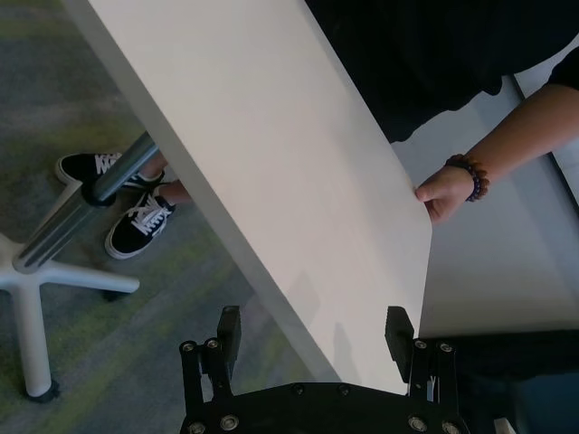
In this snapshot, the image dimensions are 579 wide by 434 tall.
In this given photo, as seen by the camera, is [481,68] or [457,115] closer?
[481,68]

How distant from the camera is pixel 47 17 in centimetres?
102.7

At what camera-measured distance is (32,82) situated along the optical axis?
920mm

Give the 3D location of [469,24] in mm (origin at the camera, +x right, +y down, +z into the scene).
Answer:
(249, -268, 488)

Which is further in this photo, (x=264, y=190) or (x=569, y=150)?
(x=569, y=150)

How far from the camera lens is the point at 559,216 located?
1238mm

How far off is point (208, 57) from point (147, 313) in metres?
0.83

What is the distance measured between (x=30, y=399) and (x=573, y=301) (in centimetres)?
167.6

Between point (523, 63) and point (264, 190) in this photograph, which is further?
point (523, 63)

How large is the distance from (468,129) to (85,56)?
4.216 feet

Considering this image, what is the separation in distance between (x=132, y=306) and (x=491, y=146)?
2.791 feet

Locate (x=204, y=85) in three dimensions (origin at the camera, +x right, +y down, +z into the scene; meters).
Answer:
(-0.051, -0.080, 0.214)

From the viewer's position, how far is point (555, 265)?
129.6 centimetres

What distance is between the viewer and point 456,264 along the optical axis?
4.677 ft

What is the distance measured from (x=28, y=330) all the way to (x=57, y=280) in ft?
0.35

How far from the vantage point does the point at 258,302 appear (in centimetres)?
121.7

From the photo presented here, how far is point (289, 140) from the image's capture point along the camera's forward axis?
271 millimetres

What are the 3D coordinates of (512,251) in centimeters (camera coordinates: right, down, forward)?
(84.1, 12.4, 133.5)

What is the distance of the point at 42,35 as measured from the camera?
99.4cm

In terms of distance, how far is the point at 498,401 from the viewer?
4.344 feet

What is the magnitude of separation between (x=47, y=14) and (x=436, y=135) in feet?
4.31

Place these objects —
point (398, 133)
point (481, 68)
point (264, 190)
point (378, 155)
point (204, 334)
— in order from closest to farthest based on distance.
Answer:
point (264, 190)
point (378, 155)
point (481, 68)
point (398, 133)
point (204, 334)

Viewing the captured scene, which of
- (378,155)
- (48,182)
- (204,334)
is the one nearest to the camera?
(378,155)
